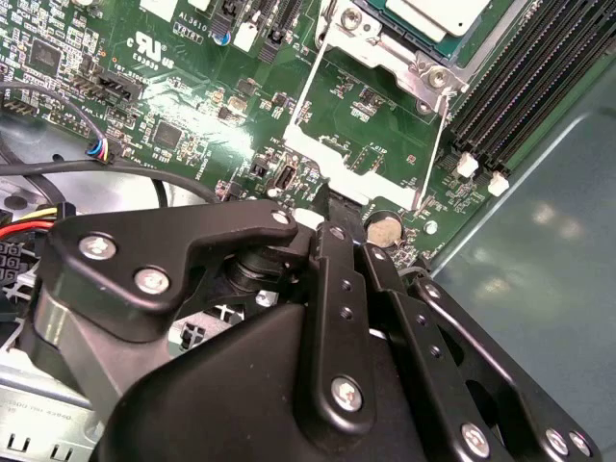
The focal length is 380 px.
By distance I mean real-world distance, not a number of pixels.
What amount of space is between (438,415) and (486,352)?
1.67 inches

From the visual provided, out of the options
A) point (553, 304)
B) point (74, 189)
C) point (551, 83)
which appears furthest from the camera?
point (74, 189)

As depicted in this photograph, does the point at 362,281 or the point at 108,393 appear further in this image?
the point at 362,281

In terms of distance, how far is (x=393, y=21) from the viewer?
0.515 feet

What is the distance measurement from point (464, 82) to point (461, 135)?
2.5 cm

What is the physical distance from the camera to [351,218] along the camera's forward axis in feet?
0.48

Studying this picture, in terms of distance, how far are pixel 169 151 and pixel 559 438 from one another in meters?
0.18

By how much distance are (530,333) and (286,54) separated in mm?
158

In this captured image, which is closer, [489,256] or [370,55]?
[370,55]

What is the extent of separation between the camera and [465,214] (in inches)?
8.36

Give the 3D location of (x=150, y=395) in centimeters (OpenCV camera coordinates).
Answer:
(-2.3, 2.4, 5.5)

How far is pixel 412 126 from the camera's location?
18.5cm

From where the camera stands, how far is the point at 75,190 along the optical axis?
212 mm

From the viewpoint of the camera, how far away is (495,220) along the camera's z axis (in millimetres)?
201

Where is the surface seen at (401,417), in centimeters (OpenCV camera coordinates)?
(1.8, 3.6, 7.3)

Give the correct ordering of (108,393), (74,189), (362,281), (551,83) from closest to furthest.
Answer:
1. (108,393)
2. (362,281)
3. (551,83)
4. (74,189)

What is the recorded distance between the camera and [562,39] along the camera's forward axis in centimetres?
16.5

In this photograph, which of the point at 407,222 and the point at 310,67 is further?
the point at 407,222

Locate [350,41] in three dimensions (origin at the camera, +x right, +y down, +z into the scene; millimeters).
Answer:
(18, -77, 156)

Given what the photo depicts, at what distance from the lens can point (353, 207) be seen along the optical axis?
15.8 centimetres

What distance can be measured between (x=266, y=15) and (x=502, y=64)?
10.6cm

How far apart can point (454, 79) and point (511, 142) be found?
0.148 feet

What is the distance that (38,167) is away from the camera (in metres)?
0.17
